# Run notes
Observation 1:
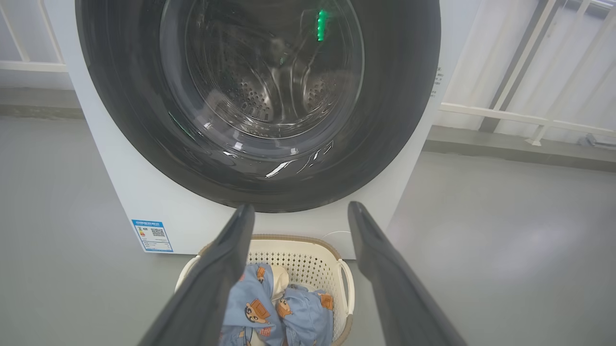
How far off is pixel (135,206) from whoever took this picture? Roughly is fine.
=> 48 centimetres.
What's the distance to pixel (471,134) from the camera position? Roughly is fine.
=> Roughly 139 centimetres.
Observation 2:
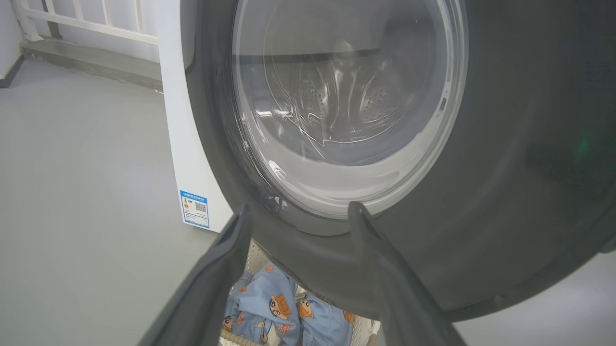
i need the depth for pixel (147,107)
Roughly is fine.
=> It's 106 centimetres away.
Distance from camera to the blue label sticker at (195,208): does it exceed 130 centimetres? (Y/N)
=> N.
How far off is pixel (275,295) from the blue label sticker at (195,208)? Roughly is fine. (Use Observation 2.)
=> 27 centimetres
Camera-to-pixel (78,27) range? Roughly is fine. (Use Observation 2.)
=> The depth is 118 centimetres.
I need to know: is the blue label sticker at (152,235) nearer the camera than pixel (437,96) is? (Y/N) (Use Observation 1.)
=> N.
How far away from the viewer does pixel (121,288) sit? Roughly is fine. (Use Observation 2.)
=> It's 46 centimetres away.
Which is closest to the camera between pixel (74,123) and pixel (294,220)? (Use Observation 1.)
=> Pixel (294,220) is closest.
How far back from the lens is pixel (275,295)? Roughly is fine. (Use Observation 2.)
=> 43 centimetres or so.
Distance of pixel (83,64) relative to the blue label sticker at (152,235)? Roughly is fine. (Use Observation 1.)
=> approx 35 centimetres
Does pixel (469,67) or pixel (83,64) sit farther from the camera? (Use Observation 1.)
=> The farther one is pixel (469,67).
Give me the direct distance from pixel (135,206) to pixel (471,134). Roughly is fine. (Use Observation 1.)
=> They're about 162 centimetres apart.
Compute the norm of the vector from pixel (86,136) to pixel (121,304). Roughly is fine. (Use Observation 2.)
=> Around 66 centimetres, point to point.
